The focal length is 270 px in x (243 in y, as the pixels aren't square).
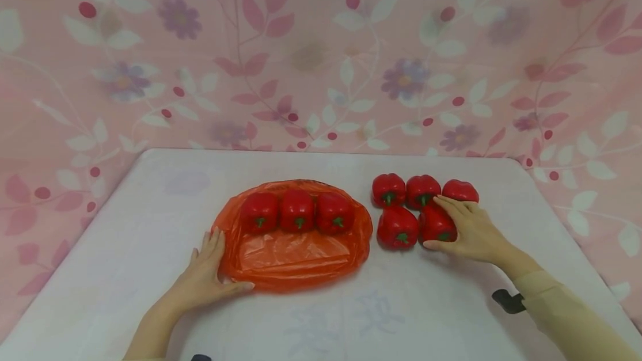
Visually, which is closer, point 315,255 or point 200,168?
point 315,255

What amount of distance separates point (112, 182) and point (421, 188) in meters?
0.683

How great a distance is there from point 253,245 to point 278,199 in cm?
11.1

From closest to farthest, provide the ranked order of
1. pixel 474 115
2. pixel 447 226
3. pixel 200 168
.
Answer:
pixel 447 226
pixel 474 115
pixel 200 168

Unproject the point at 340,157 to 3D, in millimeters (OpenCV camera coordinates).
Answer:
(53, -69, 719)

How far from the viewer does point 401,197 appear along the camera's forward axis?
0.558 m

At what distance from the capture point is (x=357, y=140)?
0.687 m

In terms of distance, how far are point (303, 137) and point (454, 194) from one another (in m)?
0.381

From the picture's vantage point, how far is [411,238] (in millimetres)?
495

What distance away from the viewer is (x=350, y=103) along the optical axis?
609 millimetres

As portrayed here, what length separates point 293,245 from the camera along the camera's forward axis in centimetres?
53.0

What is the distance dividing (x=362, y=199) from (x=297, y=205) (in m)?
0.165

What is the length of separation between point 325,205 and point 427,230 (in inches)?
7.94

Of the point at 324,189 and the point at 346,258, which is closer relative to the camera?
the point at 346,258

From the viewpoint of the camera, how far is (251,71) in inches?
21.45

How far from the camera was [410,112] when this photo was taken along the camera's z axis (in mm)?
617

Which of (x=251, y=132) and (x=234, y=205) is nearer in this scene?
(x=234, y=205)

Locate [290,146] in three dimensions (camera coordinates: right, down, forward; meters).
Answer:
(-0.080, -0.098, 0.712)

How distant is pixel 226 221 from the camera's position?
52.6 centimetres

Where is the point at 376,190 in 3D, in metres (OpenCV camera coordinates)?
(0.118, 0.022, 0.565)

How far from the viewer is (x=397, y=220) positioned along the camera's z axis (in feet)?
1.624

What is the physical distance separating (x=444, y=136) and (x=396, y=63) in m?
0.243

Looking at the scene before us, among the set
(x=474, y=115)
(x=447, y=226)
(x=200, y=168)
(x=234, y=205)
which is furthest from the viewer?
(x=200, y=168)
